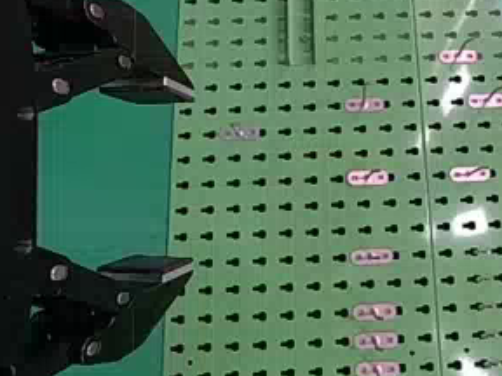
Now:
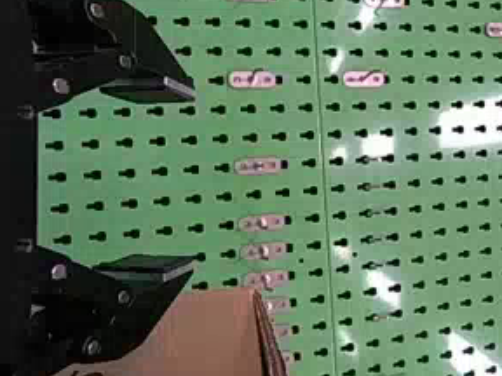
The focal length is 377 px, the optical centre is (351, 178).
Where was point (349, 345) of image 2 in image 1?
out of view
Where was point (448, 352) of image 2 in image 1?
out of view
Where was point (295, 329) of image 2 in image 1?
out of view
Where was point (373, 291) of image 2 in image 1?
out of view
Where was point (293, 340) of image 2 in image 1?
out of view
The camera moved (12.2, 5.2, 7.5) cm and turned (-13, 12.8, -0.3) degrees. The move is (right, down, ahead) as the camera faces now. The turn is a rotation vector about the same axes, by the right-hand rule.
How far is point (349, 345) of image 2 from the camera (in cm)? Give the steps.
Match in image 1: out of view, so can't triangulate
Depth: about 74.4 cm
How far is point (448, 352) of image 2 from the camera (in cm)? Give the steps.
Match in image 1: out of view, so can't triangulate
Depth: about 79.0 cm
